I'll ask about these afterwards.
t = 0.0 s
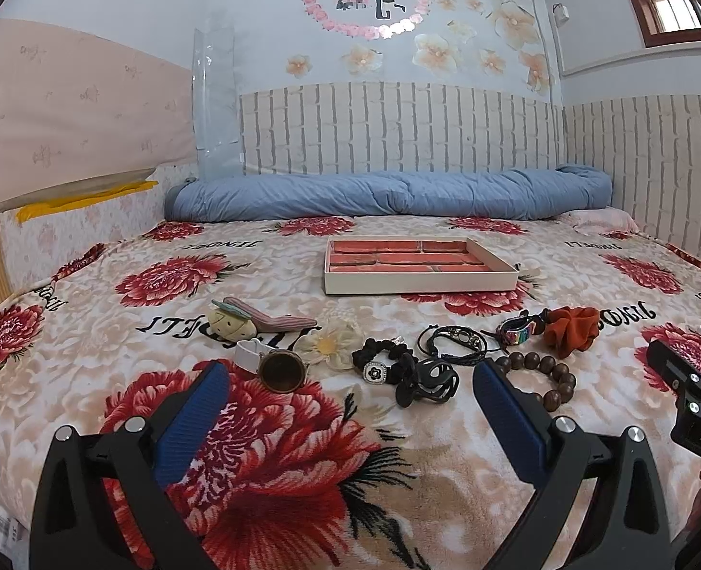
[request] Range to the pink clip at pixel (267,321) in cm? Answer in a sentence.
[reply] The depth of the pink clip at pixel (267,321) is 33.9 centimetres.
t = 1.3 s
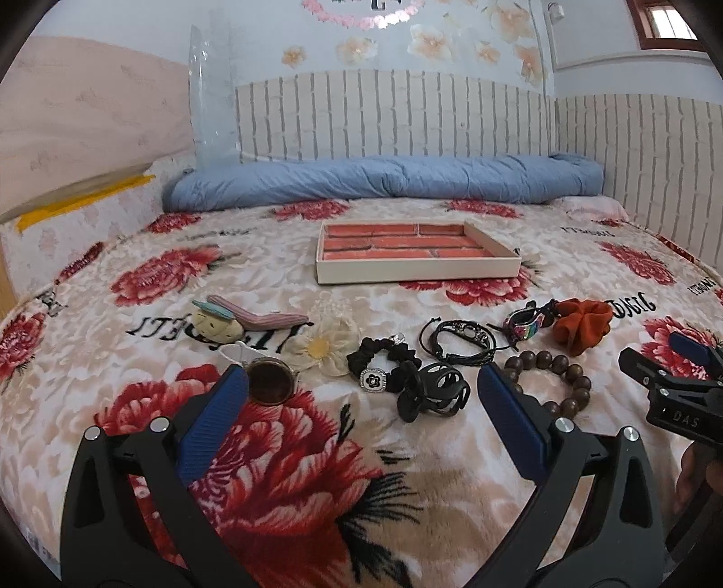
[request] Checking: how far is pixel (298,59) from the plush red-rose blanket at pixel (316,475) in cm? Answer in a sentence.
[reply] The actual distance between pixel (298,59) and the plush red-rose blanket at pixel (316,475) is close to 158.4 centimetres.
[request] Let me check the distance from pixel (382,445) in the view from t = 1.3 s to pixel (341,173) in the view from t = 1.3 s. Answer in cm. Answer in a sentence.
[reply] From pixel (382,445) in the view from t = 1.3 s to pixel (341,173) in the view from t = 1.3 s it is 94.9 centimetres.
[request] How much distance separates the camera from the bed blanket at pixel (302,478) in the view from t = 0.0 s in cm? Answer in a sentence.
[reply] Along the camera's viewing axis, the bed blanket at pixel (302,478) in the view from t = 0.0 s is 16.9 centimetres out.
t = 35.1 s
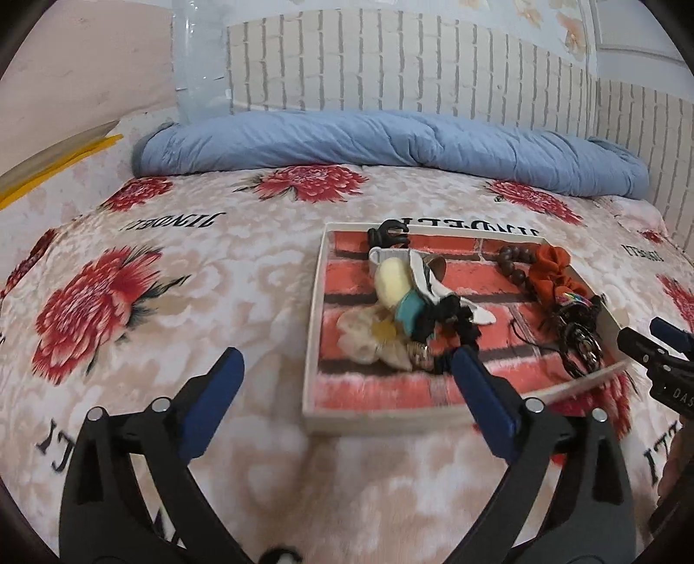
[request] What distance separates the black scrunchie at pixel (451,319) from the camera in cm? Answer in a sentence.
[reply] The camera sees the black scrunchie at pixel (451,319) at a depth of 21.0 centimetres.
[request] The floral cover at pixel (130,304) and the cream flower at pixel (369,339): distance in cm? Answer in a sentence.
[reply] A string stretched from the floral cover at pixel (130,304) to the cream flower at pixel (369,339) would measure 27.6 centimetres.
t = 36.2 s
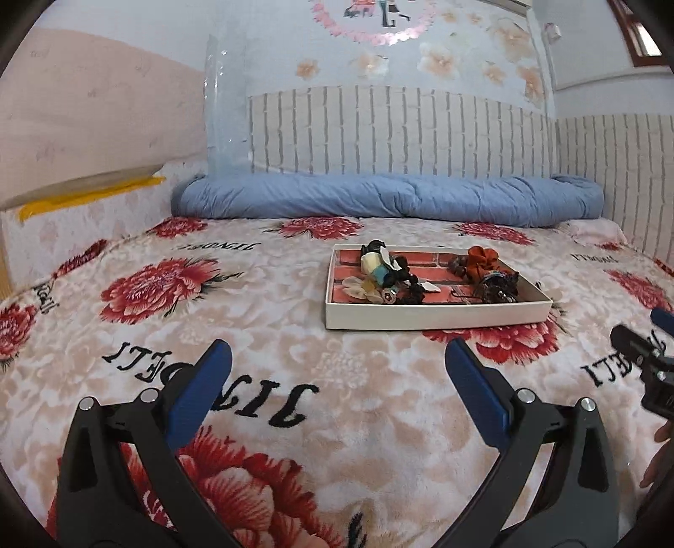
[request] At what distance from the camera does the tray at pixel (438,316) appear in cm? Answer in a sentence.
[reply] From the viewpoint of this photo, the tray at pixel (438,316) is 28.9 centimetres away.
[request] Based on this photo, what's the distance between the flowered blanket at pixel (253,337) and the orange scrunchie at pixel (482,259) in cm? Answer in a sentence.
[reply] The real-world distance between the flowered blanket at pixel (253,337) and the orange scrunchie at pixel (482,259) is approximately 38.0 centimetres.
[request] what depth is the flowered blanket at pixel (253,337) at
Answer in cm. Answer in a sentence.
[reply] The estimated depth of the flowered blanket at pixel (253,337) from the camera is 28.9 centimetres.
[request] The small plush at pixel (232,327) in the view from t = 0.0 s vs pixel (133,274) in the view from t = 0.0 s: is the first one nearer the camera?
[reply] yes
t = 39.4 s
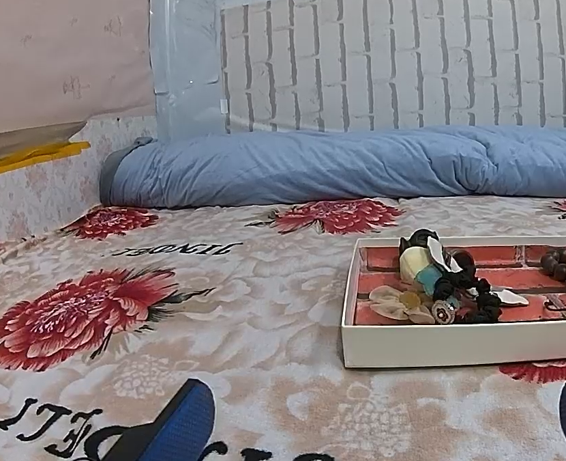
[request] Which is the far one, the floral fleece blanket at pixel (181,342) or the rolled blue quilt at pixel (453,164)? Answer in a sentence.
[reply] Of the floral fleece blanket at pixel (181,342) and the rolled blue quilt at pixel (453,164), the more distant from the viewpoint is the rolled blue quilt.
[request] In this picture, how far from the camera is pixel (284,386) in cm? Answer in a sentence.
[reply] The photo places pixel (284,386) at a depth of 29.3 centimetres.
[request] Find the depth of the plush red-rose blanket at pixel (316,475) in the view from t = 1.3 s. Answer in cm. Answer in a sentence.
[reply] The distance from the camera to the plush red-rose blanket at pixel (316,475) in the view from t = 1.3 s is 15.2 centimetres.
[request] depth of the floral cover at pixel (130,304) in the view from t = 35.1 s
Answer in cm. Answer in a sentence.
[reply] Measured from the camera, the floral cover at pixel (130,304) in the view from t = 35.1 s is 24.0 centimetres away.
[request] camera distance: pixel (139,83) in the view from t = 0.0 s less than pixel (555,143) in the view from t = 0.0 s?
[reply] yes
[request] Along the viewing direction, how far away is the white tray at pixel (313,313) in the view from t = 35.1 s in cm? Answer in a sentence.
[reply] Seen from the camera, the white tray at pixel (313,313) in the view from t = 35.1 s lies at a depth of 19.9 centimetres.
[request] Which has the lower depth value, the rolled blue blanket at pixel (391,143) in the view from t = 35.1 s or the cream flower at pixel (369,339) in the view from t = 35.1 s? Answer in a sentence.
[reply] Depth-wise, of the rolled blue blanket at pixel (391,143) in the view from t = 35.1 s and the cream flower at pixel (369,339) in the view from t = 35.1 s, the nearer is the cream flower.
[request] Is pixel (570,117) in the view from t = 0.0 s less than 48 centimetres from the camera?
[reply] no
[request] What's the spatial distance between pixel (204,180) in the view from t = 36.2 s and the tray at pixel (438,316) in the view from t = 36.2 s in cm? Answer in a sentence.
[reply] The straight-line distance between pixel (204,180) in the view from t = 36.2 s and the tray at pixel (438,316) in the view from t = 36.2 s is 110.8 centimetres.
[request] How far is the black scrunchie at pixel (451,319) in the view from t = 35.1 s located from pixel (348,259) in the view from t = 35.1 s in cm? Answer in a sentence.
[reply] Pixel (348,259) in the view from t = 35.1 s lies at a distance from the black scrunchie at pixel (451,319) in the view from t = 35.1 s of about 14.7 centimetres.
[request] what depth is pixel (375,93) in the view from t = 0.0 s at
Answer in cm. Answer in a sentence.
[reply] The camera is separated from pixel (375,93) in the view from t = 0.0 s by 125.3 centimetres.
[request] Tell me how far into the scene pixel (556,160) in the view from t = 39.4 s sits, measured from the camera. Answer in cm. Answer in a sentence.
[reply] The estimated depth of pixel (556,160) in the view from t = 39.4 s from the camera is 79.5 centimetres.
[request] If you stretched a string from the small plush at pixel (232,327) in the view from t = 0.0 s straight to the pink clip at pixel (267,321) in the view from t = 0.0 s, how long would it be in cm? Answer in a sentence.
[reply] The direct distance between the small plush at pixel (232,327) in the view from t = 0.0 s and the pink clip at pixel (267,321) in the view from t = 0.0 s works out to 4.2 centimetres.
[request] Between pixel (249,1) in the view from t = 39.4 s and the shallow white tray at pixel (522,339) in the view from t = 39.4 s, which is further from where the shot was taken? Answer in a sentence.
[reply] Measured from the camera, the farther of the shallow white tray at pixel (522,339) in the view from t = 39.4 s and pixel (249,1) in the view from t = 39.4 s is pixel (249,1) in the view from t = 39.4 s.
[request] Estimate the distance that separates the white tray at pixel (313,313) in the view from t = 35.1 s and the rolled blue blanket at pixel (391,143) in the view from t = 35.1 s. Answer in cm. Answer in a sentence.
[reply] In the real scene, the white tray at pixel (313,313) in the view from t = 35.1 s and the rolled blue blanket at pixel (391,143) in the view from t = 35.1 s are separated by 60.5 centimetres, point to point.
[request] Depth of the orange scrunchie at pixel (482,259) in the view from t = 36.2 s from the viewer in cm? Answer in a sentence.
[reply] The z-distance from the camera to the orange scrunchie at pixel (482,259) in the view from t = 36.2 s is 40.0 centimetres.
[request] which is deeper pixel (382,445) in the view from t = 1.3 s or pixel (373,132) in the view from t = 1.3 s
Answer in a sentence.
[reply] Of pixel (382,445) in the view from t = 1.3 s and pixel (373,132) in the view from t = 1.3 s, the one with the larger depth is pixel (373,132) in the view from t = 1.3 s.
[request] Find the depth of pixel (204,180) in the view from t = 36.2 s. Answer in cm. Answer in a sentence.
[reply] The distance between the lens and pixel (204,180) in the view from t = 36.2 s is 101.0 centimetres.
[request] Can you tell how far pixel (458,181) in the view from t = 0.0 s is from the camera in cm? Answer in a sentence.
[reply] The range from the camera to pixel (458,181) in the view from t = 0.0 s is 108.2 centimetres.
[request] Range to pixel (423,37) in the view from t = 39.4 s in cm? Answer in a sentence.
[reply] In camera coordinates, pixel (423,37) in the view from t = 39.4 s has a depth of 119.1 centimetres.
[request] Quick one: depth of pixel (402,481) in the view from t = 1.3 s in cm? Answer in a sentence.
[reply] The photo places pixel (402,481) in the view from t = 1.3 s at a depth of 14.9 centimetres.
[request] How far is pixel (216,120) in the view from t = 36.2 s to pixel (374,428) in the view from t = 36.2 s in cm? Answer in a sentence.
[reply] The vector from pixel (216,120) in the view from t = 36.2 s to pixel (374,428) in the view from t = 36.2 s has a length of 153.7 centimetres.
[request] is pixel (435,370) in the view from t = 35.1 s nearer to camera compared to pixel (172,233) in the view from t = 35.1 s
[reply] yes
